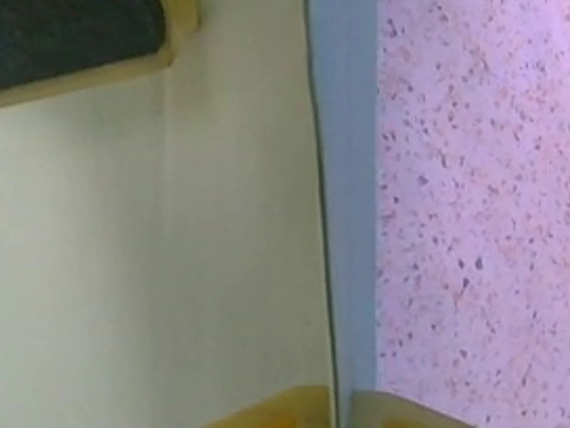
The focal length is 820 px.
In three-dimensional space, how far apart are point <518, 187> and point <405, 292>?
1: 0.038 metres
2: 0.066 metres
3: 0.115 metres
2
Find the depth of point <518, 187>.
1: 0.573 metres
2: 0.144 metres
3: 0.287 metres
3
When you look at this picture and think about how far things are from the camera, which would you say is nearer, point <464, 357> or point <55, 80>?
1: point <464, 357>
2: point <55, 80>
2
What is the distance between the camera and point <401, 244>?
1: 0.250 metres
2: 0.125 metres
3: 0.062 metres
1
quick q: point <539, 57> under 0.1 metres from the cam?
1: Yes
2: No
2
